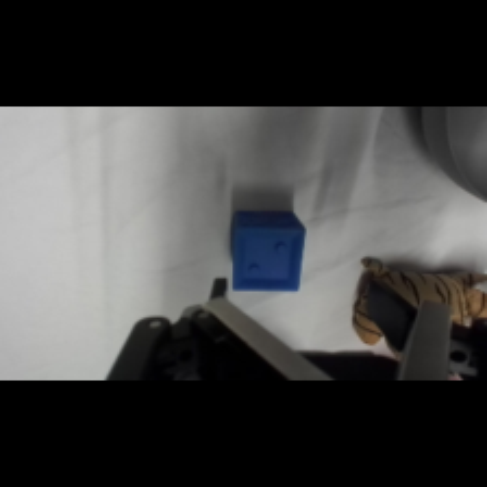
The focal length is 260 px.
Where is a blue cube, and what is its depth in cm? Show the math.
Position in the image: (268, 246)
Endpoints: (233, 251), (303, 251)
Apparent size = 303 - 233 = 70 px
Real size ≈ 5.5 cm
Depth = focal length * real size / apparent size = 260 * 5.5 / 70 = 20.4 cm
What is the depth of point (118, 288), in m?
0.27
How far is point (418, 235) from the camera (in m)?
0.26
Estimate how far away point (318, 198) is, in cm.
24.2
